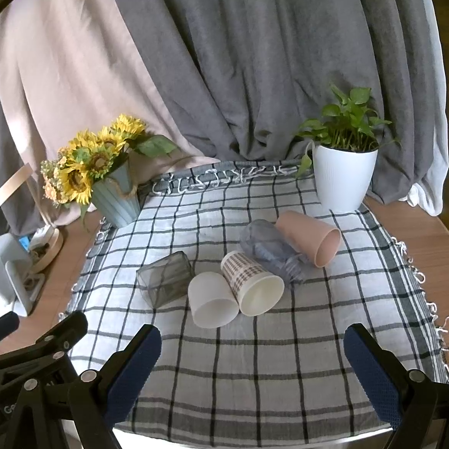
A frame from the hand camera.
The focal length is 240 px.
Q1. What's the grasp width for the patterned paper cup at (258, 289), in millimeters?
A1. 59 mm

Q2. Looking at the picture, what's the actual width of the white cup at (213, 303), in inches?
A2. 2.4 in

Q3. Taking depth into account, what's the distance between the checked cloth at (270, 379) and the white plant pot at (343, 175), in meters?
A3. 0.378 m

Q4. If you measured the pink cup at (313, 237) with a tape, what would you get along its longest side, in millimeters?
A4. 117 mm

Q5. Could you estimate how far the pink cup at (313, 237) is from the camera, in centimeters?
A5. 36.1 cm

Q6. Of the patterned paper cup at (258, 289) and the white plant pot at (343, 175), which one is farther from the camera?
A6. the white plant pot

